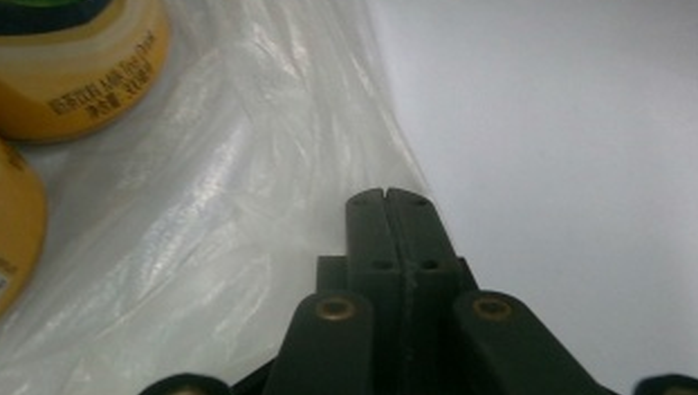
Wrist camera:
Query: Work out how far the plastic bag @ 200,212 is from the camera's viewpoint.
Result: The plastic bag @ 200,212 sits about 10.8 centimeters away.
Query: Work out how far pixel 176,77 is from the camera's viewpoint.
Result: Pixel 176,77 sits about 12.7 centimeters away.
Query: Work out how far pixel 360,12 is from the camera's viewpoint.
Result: Pixel 360,12 sits about 14.2 centimeters away.
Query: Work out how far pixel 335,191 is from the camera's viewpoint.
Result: Pixel 335,191 sits about 11.5 centimeters away.
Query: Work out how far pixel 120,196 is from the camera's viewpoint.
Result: Pixel 120,196 sits about 10.6 centimeters away.
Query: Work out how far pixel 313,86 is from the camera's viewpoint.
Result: Pixel 313,86 sits about 12.8 centimeters away.
